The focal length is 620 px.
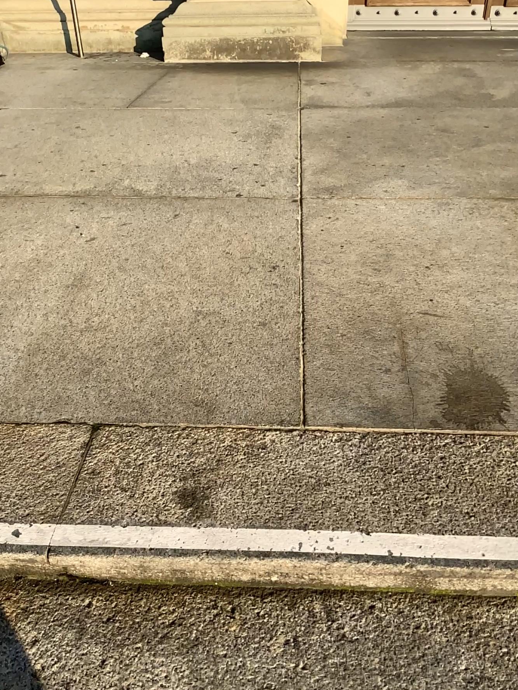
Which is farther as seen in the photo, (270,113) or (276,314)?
(270,113)

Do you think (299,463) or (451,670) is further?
(299,463)

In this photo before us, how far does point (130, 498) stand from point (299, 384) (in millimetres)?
499

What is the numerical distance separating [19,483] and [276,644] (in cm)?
60

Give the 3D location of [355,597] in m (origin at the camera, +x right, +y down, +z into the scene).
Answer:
(0.19, 0.49, 1.20)

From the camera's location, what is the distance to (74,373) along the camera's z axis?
158cm

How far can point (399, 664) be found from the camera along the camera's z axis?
109 cm

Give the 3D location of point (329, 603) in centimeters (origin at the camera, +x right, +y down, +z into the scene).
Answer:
(13, 50, 119)

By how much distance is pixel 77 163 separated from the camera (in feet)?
9.66

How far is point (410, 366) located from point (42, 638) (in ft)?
3.33

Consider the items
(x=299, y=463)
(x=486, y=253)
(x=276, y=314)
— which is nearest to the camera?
(x=299, y=463)

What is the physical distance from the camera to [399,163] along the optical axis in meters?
2.85

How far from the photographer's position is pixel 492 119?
3.42 meters

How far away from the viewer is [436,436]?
53.8 inches

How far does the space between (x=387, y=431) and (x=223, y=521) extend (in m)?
0.43

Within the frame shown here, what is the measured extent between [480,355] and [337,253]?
2.22 ft

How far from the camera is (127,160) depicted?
297cm

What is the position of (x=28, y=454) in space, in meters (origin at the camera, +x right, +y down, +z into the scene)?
(-0.50, 0.24, 1.34)

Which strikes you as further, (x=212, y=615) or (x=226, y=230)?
(x=226, y=230)

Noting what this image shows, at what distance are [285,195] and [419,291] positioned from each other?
2.90ft

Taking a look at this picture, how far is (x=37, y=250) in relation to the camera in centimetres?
216

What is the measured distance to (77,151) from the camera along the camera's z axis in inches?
122

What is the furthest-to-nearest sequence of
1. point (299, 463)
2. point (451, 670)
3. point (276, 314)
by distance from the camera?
point (276, 314)
point (299, 463)
point (451, 670)
